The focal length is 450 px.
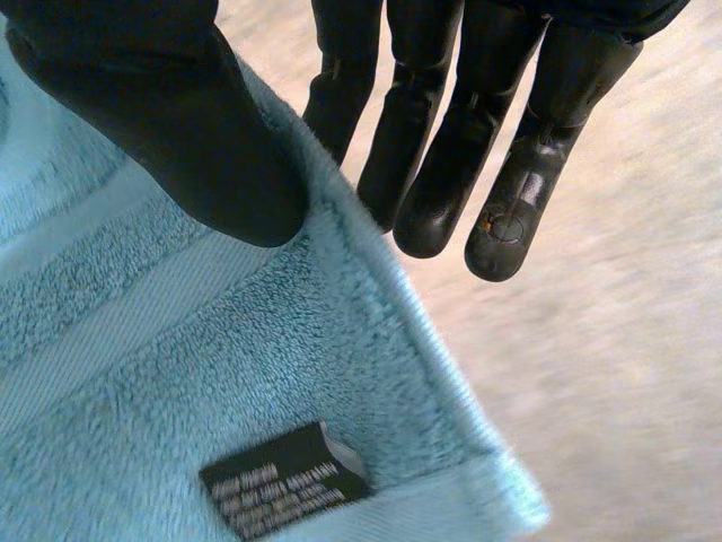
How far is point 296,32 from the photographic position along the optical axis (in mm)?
591

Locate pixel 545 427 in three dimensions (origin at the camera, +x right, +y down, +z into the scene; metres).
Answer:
(0.304, 0.258, 0.713)

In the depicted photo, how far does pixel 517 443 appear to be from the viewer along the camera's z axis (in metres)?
0.734

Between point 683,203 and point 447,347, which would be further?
point 447,347

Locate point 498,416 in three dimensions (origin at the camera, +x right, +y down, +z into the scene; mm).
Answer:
(231, 243, 725)

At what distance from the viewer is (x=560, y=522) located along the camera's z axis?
0.769 m

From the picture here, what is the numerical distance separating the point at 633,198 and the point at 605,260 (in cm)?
8.9

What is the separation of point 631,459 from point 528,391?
19.9cm

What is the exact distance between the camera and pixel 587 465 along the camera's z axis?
0.721 m

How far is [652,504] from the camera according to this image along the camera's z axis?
719 mm

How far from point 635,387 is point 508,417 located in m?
0.193

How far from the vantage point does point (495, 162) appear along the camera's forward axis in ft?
1.942

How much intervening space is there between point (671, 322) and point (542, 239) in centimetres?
21.7

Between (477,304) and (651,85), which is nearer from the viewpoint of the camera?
(651,85)

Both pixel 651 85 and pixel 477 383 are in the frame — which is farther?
pixel 477 383

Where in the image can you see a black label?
(282, 480)

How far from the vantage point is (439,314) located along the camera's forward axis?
0.685 metres

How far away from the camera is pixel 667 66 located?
0.521 m
